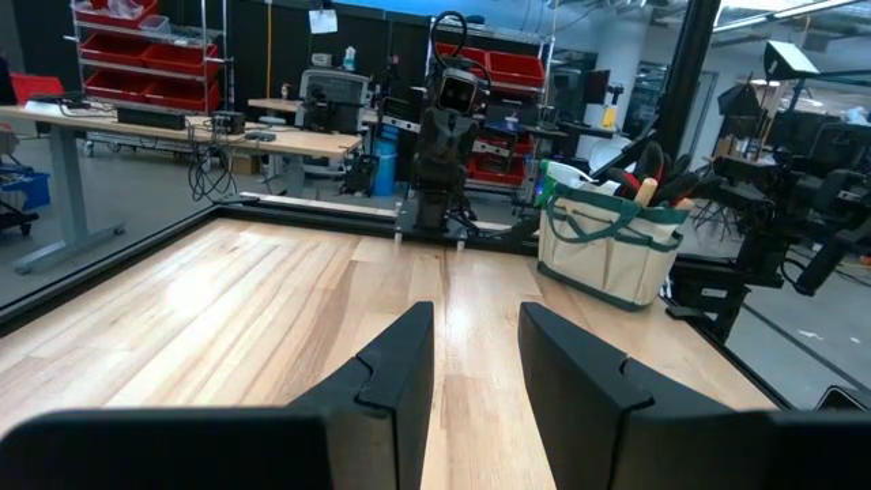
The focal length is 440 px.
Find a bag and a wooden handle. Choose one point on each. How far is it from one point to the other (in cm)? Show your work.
Bag: pixel (609, 242), depth ≈ 58.9 cm
Wooden handle: pixel (648, 185), depth ≈ 54.9 cm
Offset in the image plane ≈ 7.9 cm
Depth offset = 58.9 - 54.9 = 4.0 cm
Straight-line distance = sqrt(offset in the image plane^2 + depth offset^2) = sqrt(7.9^2 + 4.0^2) = 8.9 cm
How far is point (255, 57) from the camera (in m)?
4.54
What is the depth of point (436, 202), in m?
0.74
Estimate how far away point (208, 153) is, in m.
2.23
